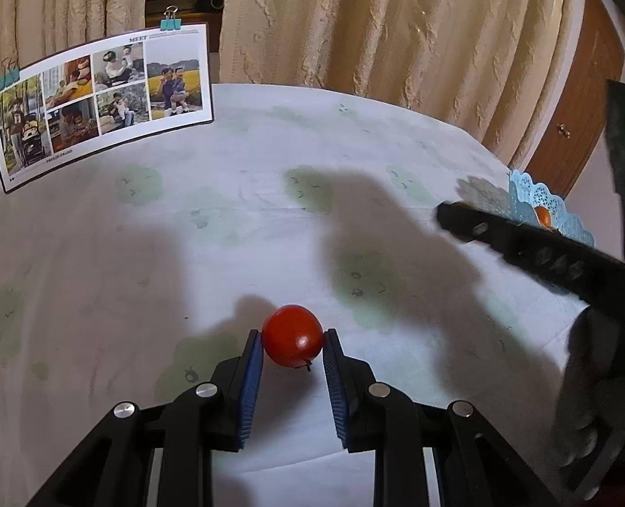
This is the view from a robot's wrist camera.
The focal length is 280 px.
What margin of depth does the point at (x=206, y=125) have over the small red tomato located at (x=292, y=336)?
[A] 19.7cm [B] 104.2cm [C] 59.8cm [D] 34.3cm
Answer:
A
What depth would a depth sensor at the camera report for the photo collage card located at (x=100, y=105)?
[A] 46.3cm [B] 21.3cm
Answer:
B
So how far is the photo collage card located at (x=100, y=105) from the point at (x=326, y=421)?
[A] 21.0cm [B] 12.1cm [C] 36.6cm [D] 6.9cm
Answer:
C
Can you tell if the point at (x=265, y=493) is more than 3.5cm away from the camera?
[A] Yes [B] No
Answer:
A
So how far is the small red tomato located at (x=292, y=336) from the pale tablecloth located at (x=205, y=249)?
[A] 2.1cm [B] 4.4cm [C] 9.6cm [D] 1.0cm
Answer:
C
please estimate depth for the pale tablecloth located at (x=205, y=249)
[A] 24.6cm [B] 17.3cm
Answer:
B
